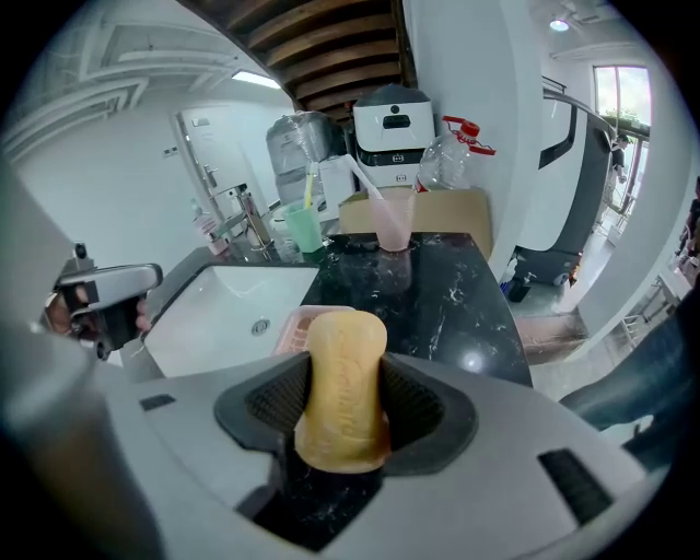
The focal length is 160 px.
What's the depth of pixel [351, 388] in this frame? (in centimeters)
7.9
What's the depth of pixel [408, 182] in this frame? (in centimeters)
97.5
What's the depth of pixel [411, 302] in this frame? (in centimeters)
20.5
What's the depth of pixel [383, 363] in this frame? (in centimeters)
8.8
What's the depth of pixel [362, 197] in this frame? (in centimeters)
90.3
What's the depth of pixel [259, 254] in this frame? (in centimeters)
39.5
